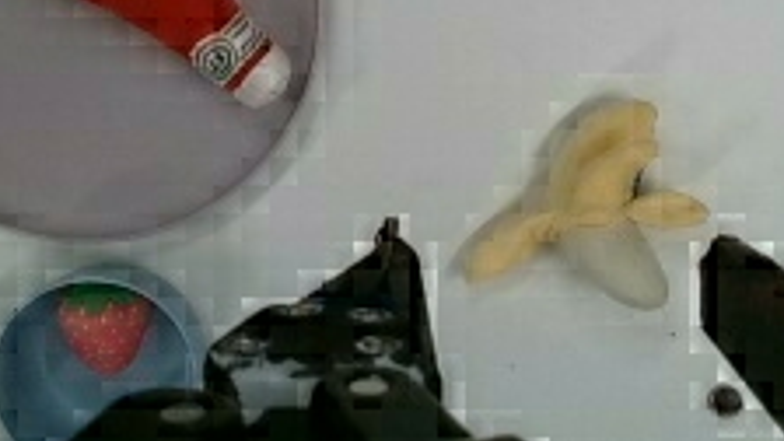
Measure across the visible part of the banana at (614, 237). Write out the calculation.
True span ≈ 8.4 cm
Edge pixels: (550, 182), (666, 282)
Span in pixels = √((666 - 550)² + (282 - 182)²) = 153 px
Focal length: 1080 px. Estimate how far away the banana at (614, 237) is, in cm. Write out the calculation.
Depth = focal length · true span / span in pixels = 1080 · 8.4 / 153 = 59.3 cm
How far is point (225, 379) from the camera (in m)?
0.121
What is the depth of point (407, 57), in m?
0.596
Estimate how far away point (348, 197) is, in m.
0.598
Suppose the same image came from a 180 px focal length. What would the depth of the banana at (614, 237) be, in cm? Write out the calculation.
Depth = focal length · true span / span in pixels = 180 · 8.4 / 153 = 9.9 cm
